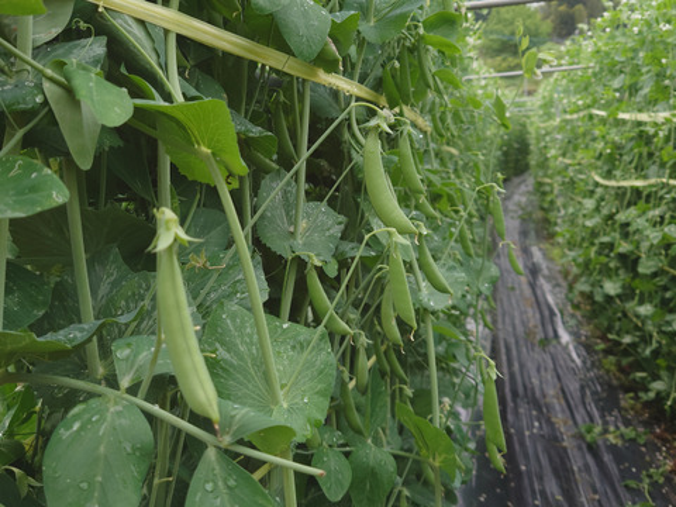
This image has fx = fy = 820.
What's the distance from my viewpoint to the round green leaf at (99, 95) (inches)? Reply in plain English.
The z-distance from the camera to the round green leaf at (99, 95) is 12.7 inches.
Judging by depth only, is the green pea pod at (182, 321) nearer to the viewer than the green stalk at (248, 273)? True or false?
True
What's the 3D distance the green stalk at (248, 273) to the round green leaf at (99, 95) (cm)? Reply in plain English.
From the green stalk at (248, 273) to the round green leaf at (99, 95) it is 9.5 centimeters.
